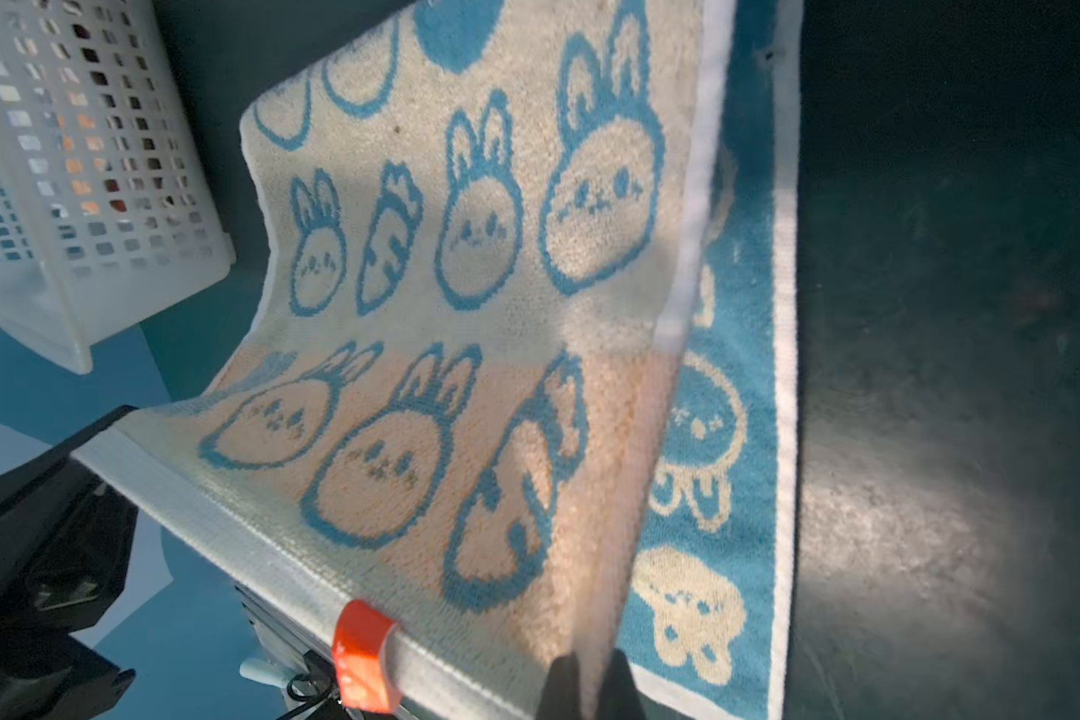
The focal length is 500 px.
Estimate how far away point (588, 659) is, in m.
0.090
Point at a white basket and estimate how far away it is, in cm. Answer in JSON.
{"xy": [22, 83], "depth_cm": 25.0}
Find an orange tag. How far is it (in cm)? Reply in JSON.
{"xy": [363, 626], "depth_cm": 11.7}
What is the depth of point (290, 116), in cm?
23.5
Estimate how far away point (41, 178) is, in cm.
25.9
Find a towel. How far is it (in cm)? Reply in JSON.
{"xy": [413, 454], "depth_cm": 15.3}
